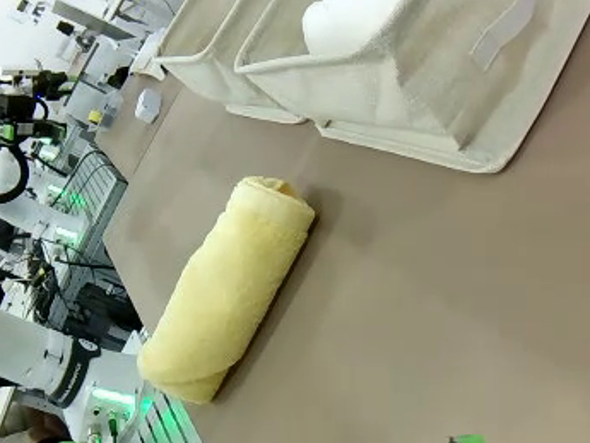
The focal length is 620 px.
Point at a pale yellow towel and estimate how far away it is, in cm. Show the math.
Position in the image: (221, 289)
Endpoints: (185, 265), (267, 311)
Size in the image = sqrt((267 - 185)^2 + (311 - 265)^2) = 94 px
True size ≈ 8.6 cm
Distance from the camera = focal length * true size / size in the image = 620 * 8.6 / 94 = 56.7 cm
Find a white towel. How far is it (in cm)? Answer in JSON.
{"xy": [358, 12], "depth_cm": 48.1}
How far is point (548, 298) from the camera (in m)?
0.336
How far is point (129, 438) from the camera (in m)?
1.036
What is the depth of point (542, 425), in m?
0.307
